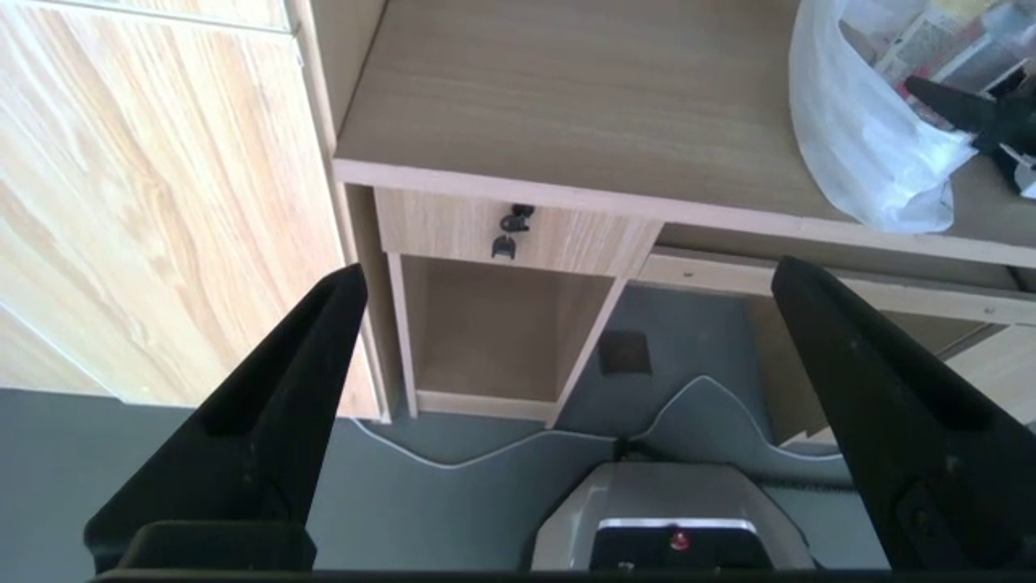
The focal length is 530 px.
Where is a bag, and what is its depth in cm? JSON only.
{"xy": [883, 159], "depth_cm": 46.8}
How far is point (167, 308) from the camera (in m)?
0.694
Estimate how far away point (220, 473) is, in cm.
7.6
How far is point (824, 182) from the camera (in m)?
0.522
